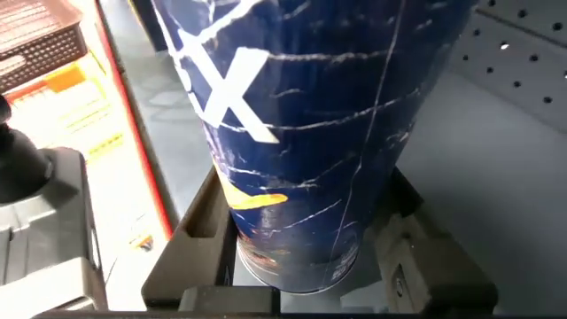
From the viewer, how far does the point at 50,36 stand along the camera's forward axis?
538 mm

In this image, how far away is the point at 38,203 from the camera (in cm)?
36.7

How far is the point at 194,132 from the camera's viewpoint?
10.33 inches

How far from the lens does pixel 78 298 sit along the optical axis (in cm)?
31.4

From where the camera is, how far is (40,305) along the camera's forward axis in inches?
11.98

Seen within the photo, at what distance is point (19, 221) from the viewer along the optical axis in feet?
1.173
